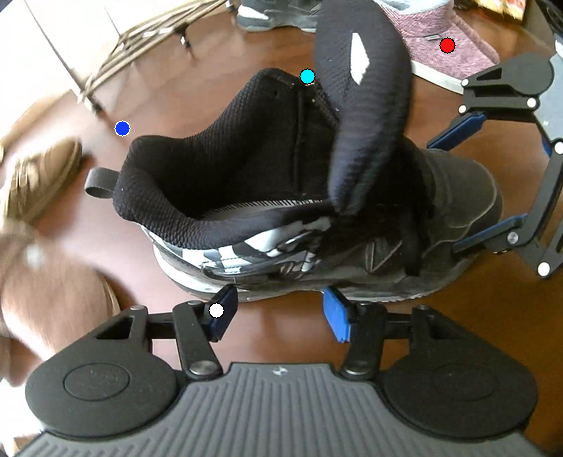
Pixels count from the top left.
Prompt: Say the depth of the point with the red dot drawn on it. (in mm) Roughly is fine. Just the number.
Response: 231

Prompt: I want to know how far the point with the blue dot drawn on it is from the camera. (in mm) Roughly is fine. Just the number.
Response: 347

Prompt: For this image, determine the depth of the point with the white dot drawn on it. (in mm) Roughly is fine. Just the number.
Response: 105

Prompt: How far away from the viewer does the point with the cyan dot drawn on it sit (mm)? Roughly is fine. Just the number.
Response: 314

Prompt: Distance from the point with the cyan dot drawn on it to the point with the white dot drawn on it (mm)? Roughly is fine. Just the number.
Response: 329

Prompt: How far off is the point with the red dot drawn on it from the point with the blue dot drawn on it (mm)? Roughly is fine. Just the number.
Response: 498

